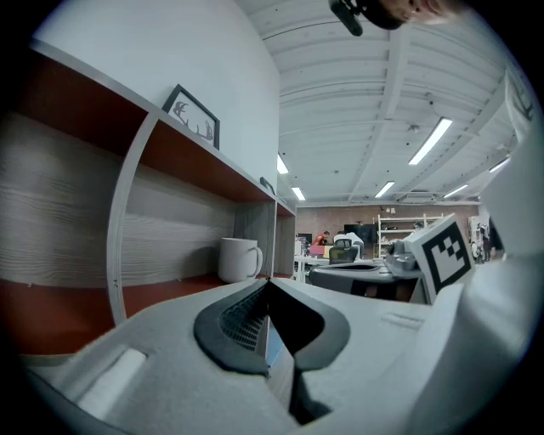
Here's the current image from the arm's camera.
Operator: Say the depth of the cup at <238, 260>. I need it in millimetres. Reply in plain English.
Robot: Roughly 240 mm.
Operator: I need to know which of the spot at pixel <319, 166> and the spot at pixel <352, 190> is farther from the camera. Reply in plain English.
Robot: The spot at pixel <352, 190>, I'd say.
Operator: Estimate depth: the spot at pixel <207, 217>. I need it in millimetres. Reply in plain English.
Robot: 297 mm from the camera.
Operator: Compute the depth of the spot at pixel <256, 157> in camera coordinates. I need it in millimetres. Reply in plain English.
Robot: The depth is 521 mm.
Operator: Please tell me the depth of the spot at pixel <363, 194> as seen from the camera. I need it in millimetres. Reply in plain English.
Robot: About 3801 mm from the camera.
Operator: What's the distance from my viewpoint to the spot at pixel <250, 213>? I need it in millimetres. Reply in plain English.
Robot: 372 mm, roughly.
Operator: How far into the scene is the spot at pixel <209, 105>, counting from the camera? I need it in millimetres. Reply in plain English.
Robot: Maybe 272 mm.
